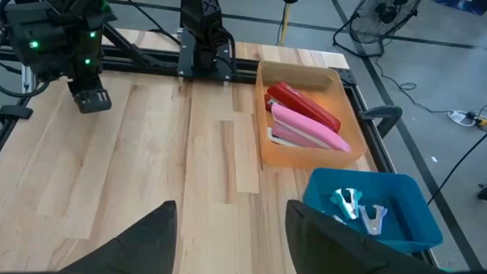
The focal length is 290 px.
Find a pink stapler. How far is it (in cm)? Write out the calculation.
Location: (297, 129)
Edge pixels: (273, 117), (346, 152)
Size in pixels = √((346 − 273)² + (152 − 117)²) = 81 px
Actual size ≈ 15.1 cm
Depth = focal length × actual size / size in pixels = 290 × 15.1 / 81 = 54.1 cm
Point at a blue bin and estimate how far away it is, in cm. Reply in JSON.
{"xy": [411, 234], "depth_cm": 48.5}
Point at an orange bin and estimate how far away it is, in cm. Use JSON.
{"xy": [315, 81], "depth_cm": 68.6}
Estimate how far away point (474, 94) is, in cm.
231.6
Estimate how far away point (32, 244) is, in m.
0.427
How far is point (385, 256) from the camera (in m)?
0.064
